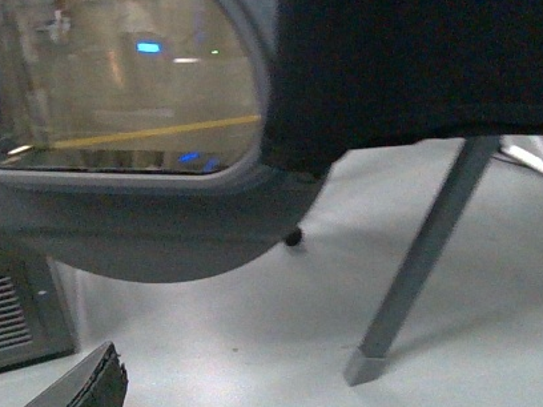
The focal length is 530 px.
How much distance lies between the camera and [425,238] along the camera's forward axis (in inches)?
27.51

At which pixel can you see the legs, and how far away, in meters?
(433, 245), 0.697 meters

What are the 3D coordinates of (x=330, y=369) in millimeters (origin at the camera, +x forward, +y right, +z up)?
(813, 93, -259)

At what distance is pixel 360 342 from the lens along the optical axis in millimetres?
849

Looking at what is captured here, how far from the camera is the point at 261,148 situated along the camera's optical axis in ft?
1.600

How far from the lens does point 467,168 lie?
2.047 feet

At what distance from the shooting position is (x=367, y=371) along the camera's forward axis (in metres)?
0.788

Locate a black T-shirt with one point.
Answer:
(470, 13)

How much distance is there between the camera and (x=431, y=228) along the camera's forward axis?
2.250ft

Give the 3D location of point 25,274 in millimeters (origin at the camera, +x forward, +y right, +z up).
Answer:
(803, -372, -108)

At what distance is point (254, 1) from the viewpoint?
44.7cm

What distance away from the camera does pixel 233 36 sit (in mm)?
524
